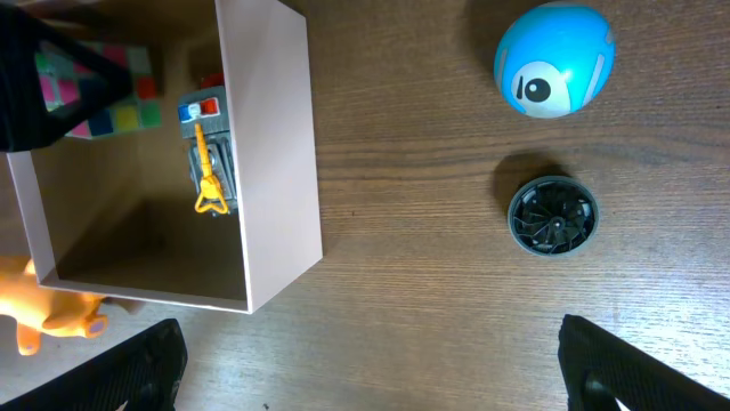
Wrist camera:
**Looking at this photo, what's the depth of the gripped orange toy at [54, 313] (m)? Just the number.**
0.344

**Would you say the gripped orange toy at [54, 313] is left or right of the gripper?**
left

